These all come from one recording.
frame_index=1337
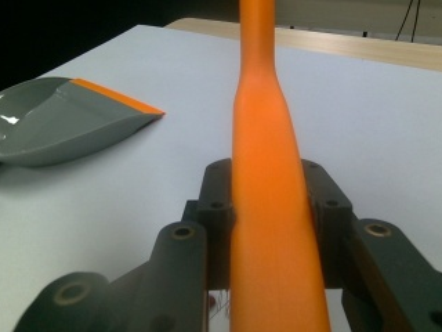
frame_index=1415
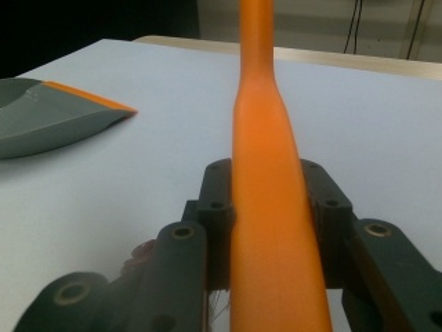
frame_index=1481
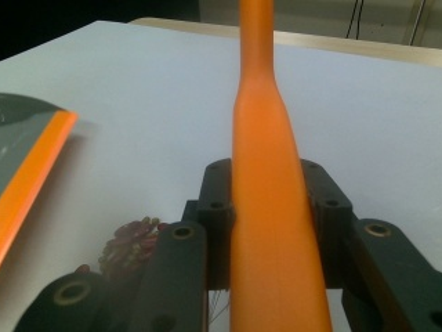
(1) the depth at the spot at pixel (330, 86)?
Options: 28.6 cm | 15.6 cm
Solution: 28.6 cm
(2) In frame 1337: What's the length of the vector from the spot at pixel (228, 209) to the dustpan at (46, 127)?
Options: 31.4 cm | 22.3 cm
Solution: 31.4 cm
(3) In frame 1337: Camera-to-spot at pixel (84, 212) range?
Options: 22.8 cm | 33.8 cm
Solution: 22.8 cm
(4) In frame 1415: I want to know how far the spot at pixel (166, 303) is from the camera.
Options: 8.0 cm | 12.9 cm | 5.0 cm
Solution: 5.0 cm
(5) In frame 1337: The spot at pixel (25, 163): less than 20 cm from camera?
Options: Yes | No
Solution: No
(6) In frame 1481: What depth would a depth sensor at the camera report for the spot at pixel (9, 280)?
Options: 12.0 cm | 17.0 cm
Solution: 17.0 cm
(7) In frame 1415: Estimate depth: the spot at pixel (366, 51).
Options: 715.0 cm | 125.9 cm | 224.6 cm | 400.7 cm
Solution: 125.9 cm
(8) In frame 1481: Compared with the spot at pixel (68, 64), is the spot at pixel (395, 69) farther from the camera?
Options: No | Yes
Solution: No
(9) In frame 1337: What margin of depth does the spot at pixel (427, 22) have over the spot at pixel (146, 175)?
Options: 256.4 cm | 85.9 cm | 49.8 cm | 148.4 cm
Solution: 85.9 cm
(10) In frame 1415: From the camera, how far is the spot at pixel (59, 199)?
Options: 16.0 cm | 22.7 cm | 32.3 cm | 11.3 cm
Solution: 22.7 cm
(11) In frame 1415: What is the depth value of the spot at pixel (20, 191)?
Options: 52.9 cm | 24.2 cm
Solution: 24.2 cm
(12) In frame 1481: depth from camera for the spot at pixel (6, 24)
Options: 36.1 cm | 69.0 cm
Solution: 69.0 cm
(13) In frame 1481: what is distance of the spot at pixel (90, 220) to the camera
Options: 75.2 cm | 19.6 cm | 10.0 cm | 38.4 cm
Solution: 19.6 cm
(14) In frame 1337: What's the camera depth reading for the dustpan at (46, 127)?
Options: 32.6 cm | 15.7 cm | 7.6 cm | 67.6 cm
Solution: 32.6 cm
